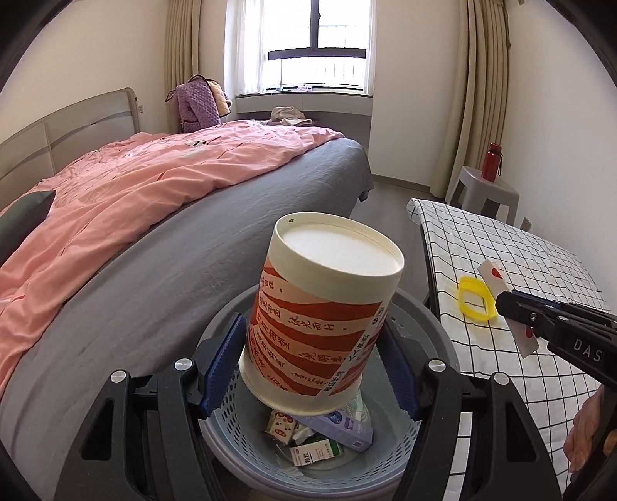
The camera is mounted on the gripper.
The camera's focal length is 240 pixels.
[request] What depth does the camera see pixel (x=316, y=459) at (feet)? Tell me briefly.
[reply] Measured from the camera, pixel (x=316, y=459) is 0.9 ft away.
[request] camera to pixel (x=358, y=352) distance pls
Use feet. Tell me briefly.
[reply] Relative to the camera, pixel (x=358, y=352) sits at a depth of 0.3 ft.
[request] What depth does the camera see pixel (x=303, y=108) at (feet)? Tell me briefly.
[reply] The z-distance from the camera to pixel (x=303, y=108) is 6.3 ft.
[request] quick check: pixel (x=397, y=227) or pixel (x=352, y=135) closer to cam? Tell me briefly.
[reply] From the camera's viewpoint, the closer of pixel (x=397, y=227) and pixel (x=352, y=135) is pixel (x=397, y=227).
